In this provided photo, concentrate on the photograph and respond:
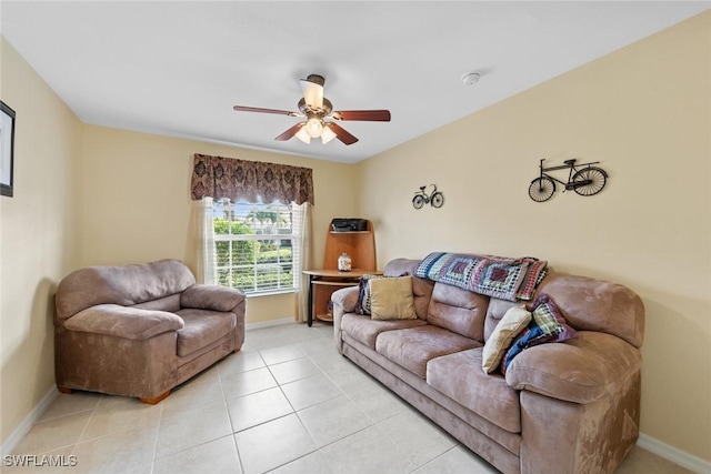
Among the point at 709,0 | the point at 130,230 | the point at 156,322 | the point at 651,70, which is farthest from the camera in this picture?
the point at 130,230

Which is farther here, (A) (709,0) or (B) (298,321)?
(B) (298,321)

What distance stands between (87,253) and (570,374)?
13.8 ft

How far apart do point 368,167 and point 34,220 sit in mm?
3584

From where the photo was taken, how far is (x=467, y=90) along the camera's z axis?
2348 mm

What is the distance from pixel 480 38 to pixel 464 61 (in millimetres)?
232

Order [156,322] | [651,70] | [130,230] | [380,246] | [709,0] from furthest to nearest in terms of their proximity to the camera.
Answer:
[380,246]
[130,230]
[156,322]
[651,70]
[709,0]

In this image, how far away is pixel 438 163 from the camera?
3.21m

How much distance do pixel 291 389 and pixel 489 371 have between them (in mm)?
1575

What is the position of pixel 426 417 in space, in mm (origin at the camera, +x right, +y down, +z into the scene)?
(501, 1286, 2016)

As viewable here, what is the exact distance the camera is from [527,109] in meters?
2.36

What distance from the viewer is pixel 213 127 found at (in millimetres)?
3107

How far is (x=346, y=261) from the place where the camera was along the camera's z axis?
417 cm

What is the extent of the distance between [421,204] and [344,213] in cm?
155

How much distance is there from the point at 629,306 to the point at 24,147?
394 centimetres

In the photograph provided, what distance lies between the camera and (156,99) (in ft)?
8.14

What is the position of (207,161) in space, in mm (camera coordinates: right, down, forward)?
(-1840, -937, 3523)

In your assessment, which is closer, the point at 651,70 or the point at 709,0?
the point at 709,0

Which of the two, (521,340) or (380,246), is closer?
(521,340)

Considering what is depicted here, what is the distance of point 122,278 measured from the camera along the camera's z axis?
2.63 meters

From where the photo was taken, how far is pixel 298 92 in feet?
7.78

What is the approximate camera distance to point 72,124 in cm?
272

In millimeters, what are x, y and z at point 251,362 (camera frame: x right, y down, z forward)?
(-1053, 1272, 2877)
